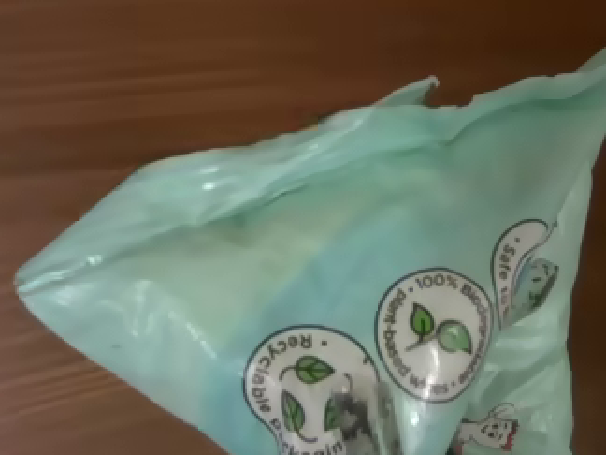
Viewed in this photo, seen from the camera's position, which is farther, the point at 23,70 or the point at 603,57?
the point at 603,57

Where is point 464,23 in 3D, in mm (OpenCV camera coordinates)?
(59, -74, 213)

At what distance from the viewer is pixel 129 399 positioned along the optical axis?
18.7cm

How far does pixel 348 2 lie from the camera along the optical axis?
20.6 centimetres

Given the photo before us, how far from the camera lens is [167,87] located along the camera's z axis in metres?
0.19

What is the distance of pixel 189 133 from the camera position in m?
0.19

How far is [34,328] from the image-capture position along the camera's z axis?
0.603 ft

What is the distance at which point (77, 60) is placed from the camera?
18.9 centimetres

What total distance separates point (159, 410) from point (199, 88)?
9.9 centimetres

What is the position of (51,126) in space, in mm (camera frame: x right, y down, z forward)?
(-73, -30, 187)

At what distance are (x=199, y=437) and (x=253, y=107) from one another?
104 millimetres

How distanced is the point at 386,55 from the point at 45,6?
10.6 cm

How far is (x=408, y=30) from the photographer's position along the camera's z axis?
209 mm

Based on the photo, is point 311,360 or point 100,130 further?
point 100,130

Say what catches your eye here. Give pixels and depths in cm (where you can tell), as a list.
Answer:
- pale green plastic bag (378, 266)
- wooden table (60, 44): 18.9 cm

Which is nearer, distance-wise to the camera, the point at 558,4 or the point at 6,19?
the point at 6,19

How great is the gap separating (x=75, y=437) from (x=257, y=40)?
13.3 centimetres

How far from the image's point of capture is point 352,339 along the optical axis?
72mm
